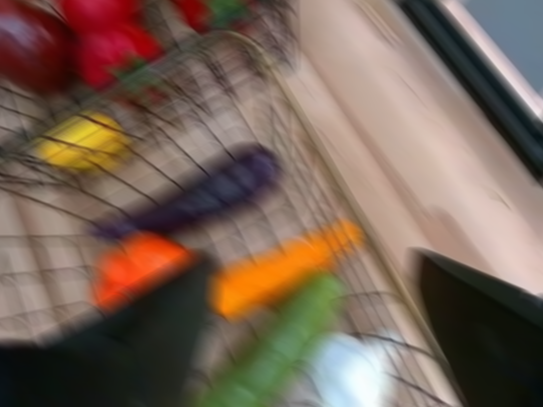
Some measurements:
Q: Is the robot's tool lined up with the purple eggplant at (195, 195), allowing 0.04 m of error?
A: No
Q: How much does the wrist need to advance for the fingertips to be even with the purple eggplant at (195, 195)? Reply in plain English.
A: The along-axis distance from the fingertips to the purple eggplant at (195, 195) works out to 0.18 m.
